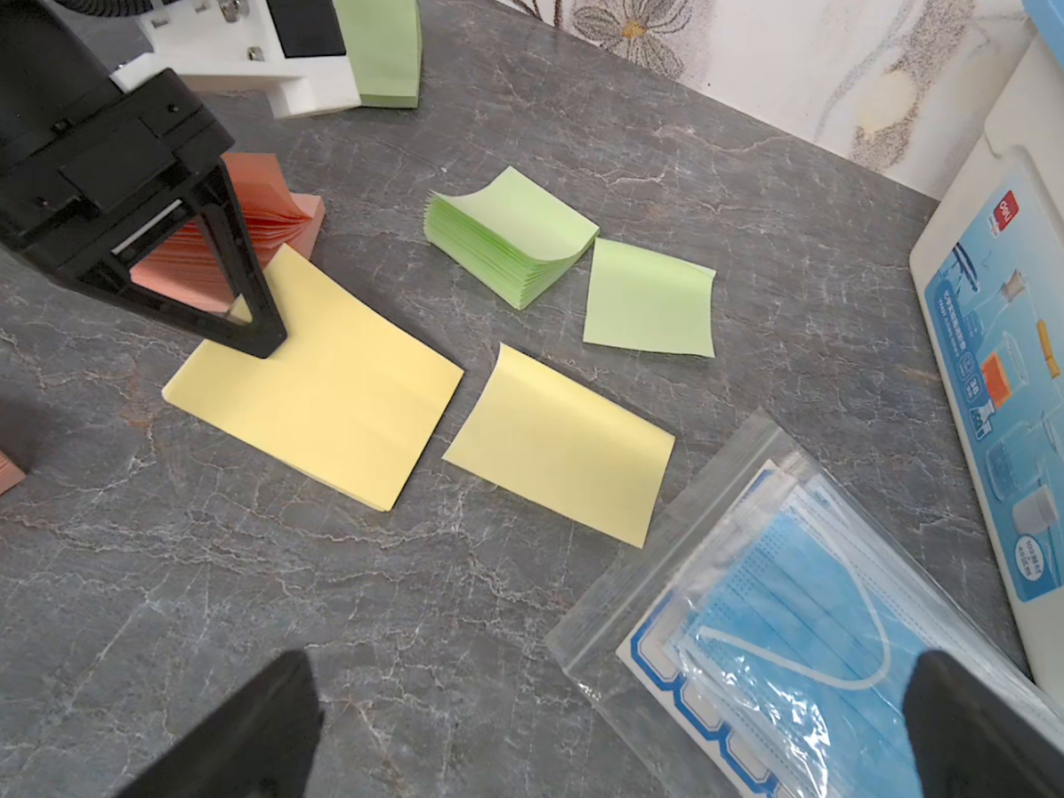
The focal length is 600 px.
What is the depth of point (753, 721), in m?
0.248
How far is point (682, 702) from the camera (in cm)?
25.1
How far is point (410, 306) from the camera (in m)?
0.354
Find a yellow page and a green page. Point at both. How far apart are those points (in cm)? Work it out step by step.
Yellow page: pixel (318, 390), depth: about 29.5 cm
Green page: pixel (649, 297), depth: about 38.0 cm
Gap across the image: about 17.6 cm
Depth gap = 38.0 - 29.5 = 8.5 cm
Distance = sqrt(gap across the image^2 + depth gap^2) = sqrt(17.6^2 + 8.5^2) = 19.5 cm
